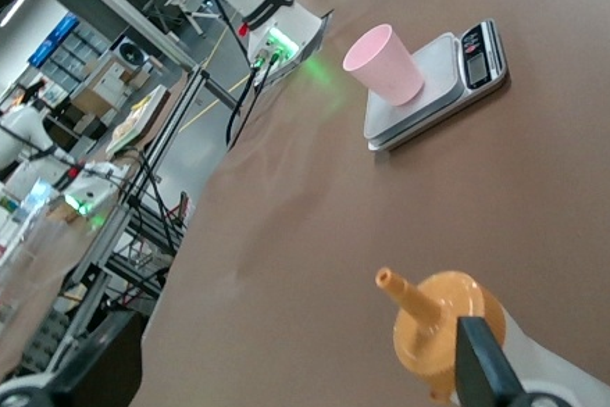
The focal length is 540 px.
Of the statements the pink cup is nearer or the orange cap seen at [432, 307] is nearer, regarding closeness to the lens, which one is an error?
the pink cup is nearer
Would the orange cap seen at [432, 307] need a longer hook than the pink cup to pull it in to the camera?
no
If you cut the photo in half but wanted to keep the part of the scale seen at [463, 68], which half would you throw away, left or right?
left
